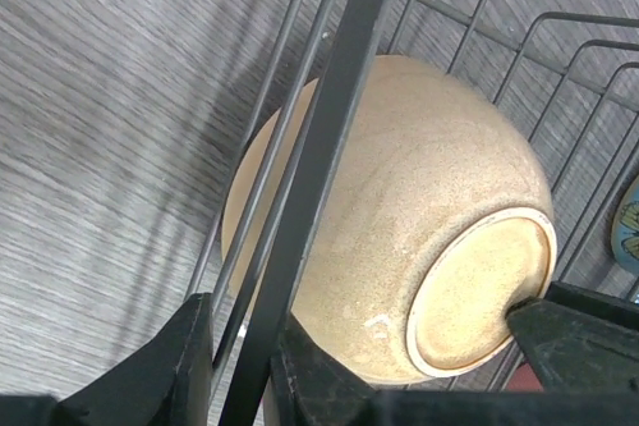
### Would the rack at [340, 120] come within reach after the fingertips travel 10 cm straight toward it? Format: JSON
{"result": true}

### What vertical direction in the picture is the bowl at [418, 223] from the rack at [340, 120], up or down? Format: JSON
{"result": "down"}

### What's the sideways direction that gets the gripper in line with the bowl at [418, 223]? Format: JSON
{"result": "right"}

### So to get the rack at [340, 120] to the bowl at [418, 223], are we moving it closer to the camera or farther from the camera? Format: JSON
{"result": "farther"}

